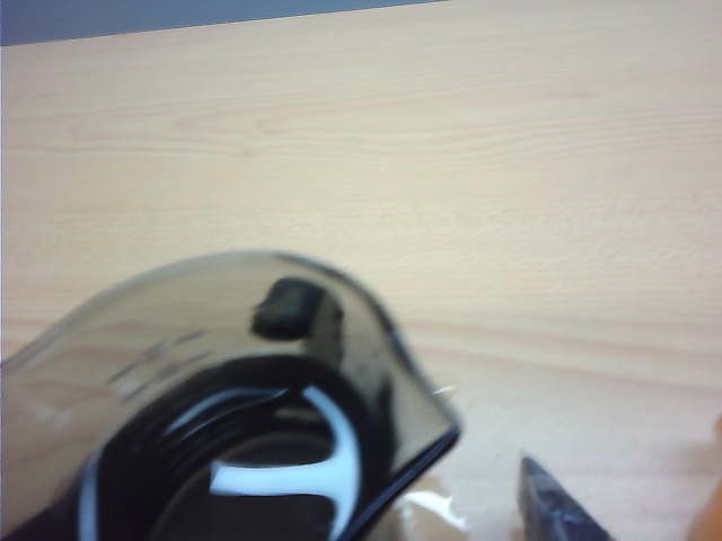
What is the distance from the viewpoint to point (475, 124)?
0.245m

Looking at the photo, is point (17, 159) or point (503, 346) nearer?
point (503, 346)

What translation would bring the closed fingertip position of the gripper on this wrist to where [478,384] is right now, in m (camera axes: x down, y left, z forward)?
(-0.007, -0.038, 0.039)

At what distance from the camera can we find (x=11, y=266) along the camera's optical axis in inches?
7.90

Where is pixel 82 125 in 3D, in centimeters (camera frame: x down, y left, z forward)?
(-8.4, 16.6, 30.1)

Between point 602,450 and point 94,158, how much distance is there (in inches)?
10.39

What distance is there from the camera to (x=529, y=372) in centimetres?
13.6

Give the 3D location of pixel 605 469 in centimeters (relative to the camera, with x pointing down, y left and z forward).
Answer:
(4.5, -5.3, 11.5)

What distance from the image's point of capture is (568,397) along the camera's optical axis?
0.424ft

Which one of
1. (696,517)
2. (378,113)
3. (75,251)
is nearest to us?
(696,517)

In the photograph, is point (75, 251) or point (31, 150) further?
point (31, 150)

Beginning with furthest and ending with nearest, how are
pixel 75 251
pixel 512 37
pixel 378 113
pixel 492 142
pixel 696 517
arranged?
1. pixel 512 37
2. pixel 378 113
3. pixel 492 142
4. pixel 75 251
5. pixel 696 517

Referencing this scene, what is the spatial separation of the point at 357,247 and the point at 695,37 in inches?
9.99

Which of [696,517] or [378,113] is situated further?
[378,113]

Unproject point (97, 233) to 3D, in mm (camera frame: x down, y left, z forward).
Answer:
(-14, 111, 211)

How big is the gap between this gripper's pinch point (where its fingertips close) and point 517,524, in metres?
0.045

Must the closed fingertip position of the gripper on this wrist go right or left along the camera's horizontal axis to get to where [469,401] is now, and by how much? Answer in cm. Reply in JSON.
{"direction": "right", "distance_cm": 3.5}

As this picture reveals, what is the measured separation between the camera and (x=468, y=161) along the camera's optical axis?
22.0 cm

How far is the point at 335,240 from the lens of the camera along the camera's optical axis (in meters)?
0.189

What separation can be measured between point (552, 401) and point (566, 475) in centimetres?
1.9

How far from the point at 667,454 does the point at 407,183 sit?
0.440 ft

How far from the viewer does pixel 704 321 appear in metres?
0.142

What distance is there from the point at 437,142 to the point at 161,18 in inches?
13.39

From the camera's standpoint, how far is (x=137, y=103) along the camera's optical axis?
318 mm

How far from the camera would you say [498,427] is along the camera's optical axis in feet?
0.410

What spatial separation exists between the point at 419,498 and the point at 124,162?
0.725 feet
